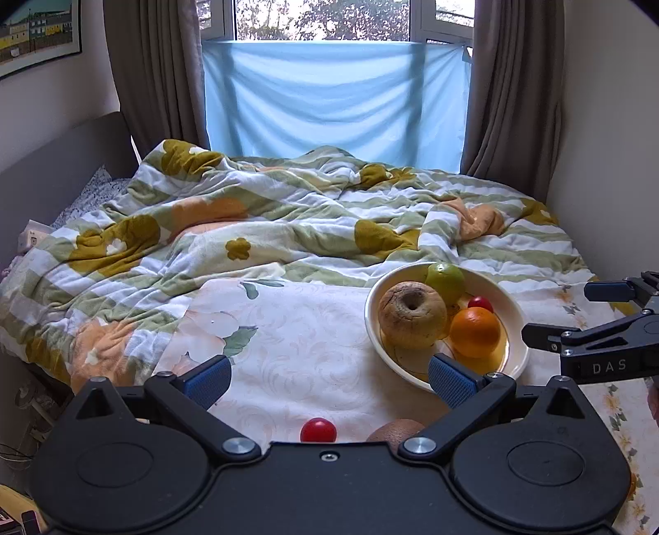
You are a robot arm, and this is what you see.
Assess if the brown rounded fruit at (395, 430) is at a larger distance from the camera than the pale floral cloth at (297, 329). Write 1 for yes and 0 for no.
0

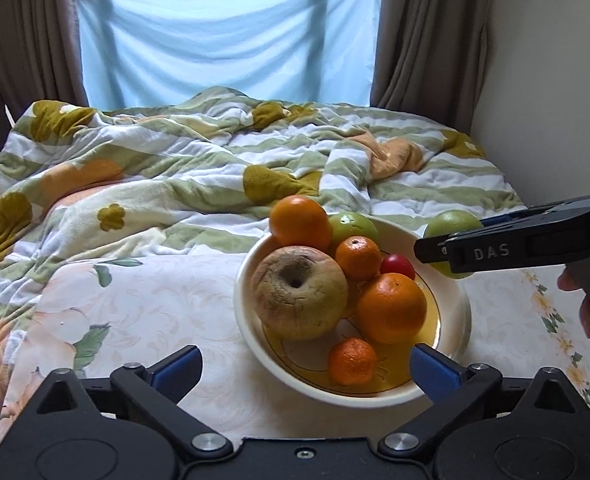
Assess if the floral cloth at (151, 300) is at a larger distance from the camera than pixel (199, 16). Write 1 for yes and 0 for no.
0

